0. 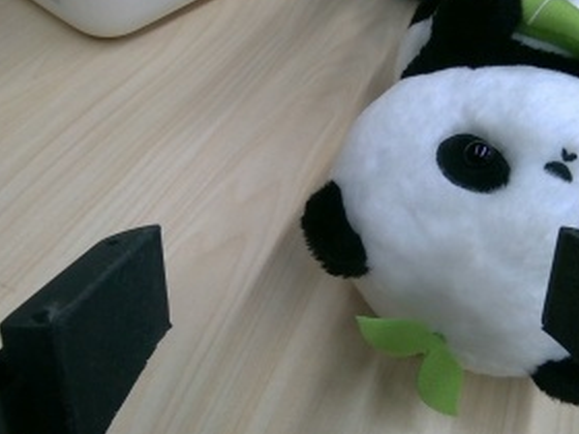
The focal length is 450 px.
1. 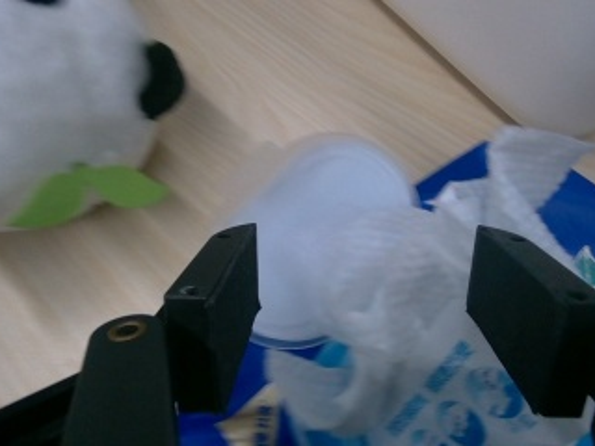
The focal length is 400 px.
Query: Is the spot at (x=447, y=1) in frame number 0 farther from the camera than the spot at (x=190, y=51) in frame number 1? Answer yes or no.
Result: no
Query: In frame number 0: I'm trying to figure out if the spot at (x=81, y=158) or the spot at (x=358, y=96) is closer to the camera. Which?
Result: the spot at (x=81, y=158)
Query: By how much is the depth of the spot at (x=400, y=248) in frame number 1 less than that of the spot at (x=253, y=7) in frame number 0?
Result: 9.9 inches
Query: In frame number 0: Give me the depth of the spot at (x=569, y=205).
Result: approximately 5.5 inches
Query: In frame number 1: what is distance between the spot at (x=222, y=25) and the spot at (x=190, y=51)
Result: approximately 1.2 inches
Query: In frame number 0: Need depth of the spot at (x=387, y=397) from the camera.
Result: approximately 7.9 inches
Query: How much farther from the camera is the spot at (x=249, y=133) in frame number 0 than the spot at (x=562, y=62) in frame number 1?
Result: 4.3 inches
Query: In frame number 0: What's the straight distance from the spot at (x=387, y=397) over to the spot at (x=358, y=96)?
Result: approximately 8.0 inches
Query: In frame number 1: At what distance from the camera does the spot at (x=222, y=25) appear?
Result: approximately 10.9 inches
